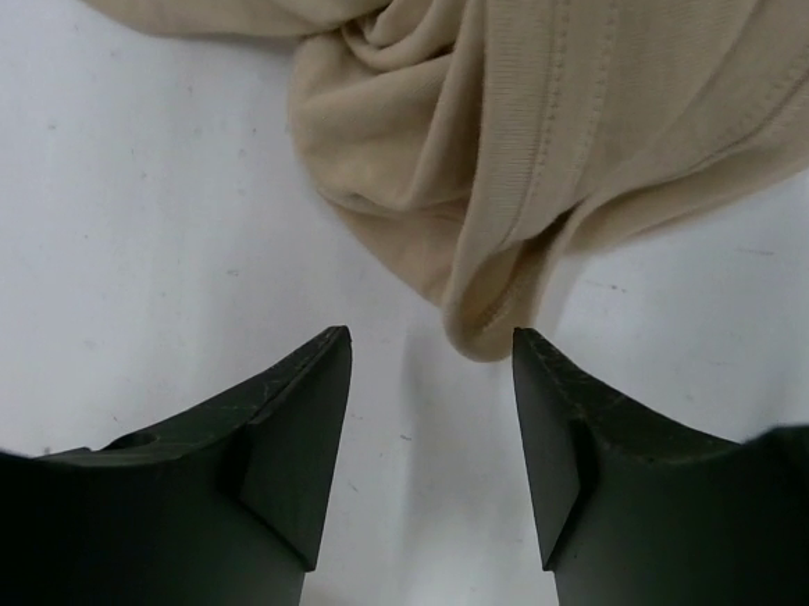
Does the shirt near <584, 78> appear on the right-hand side relative to the gripper?
A. No
B. Yes
Answer: B
